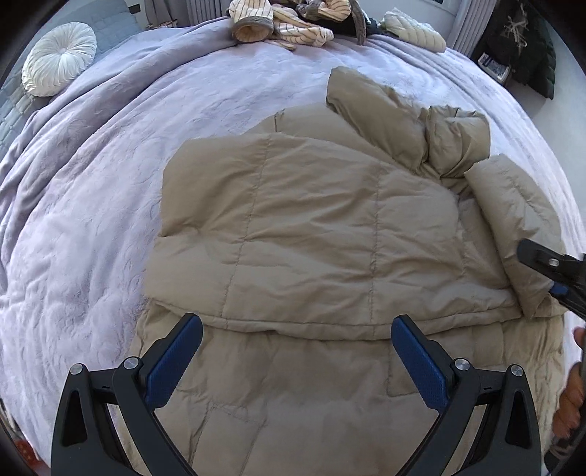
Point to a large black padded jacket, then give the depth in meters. Large black padded jacket not found.
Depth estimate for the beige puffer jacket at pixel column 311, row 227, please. About 0.177 m.
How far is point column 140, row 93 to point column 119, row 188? About 0.272 m.
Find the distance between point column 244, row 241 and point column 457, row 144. About 0.246 m.
